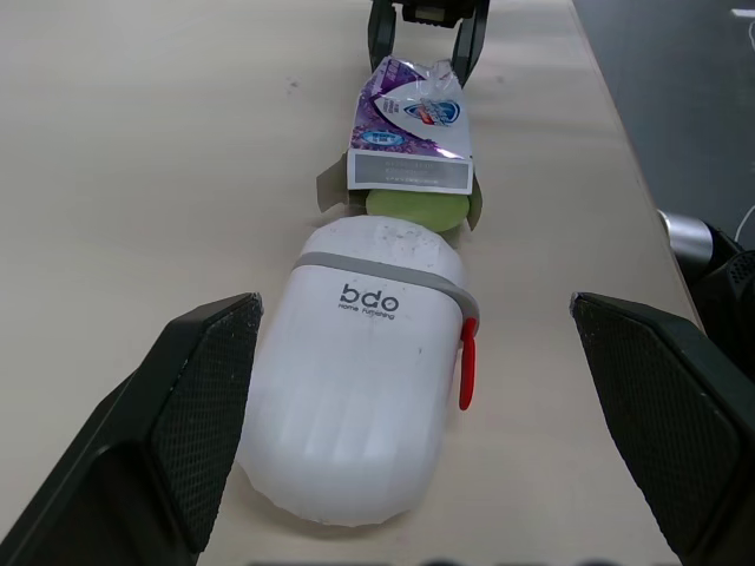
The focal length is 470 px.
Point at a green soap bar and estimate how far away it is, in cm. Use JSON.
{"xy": [414, 210], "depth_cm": 21.0}
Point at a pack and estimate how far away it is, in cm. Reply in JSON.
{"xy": [411, 130], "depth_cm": 22.5}
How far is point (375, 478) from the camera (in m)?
0.124
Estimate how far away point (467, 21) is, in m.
0.288
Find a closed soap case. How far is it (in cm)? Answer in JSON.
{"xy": [365, 389], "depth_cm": 13.2}
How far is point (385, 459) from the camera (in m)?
0.126
